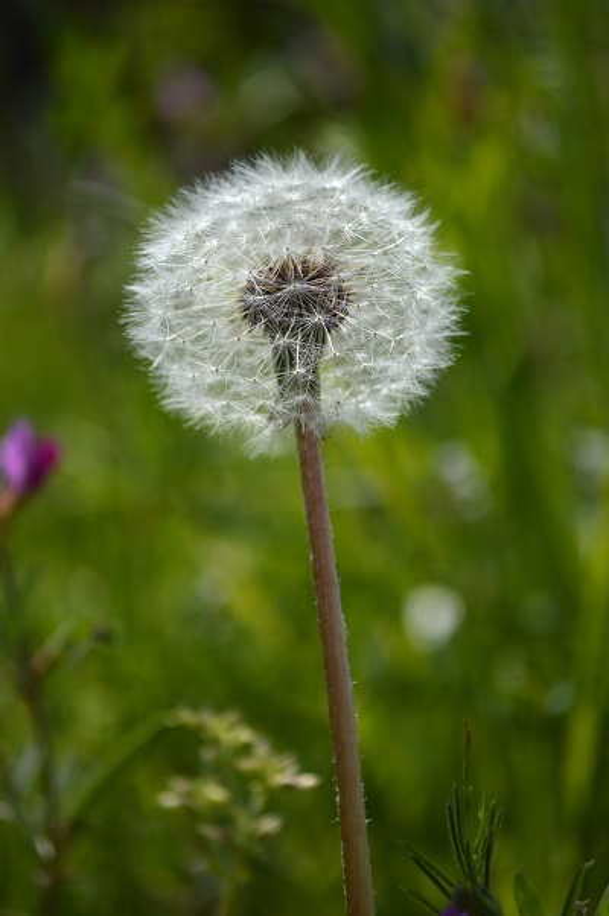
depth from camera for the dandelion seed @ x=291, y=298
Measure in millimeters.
roughly 242 millimeters
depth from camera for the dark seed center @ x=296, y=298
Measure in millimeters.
roughly 242 millimeters
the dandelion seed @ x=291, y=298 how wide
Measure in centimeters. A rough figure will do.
roughly 5 centimeters
